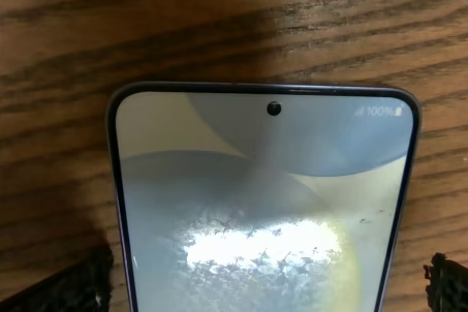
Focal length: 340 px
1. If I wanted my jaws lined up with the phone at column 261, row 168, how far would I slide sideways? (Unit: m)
left: 0.002
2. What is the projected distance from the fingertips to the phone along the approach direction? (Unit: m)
0.010
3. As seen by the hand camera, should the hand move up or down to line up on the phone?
up
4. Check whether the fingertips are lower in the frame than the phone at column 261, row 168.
yes
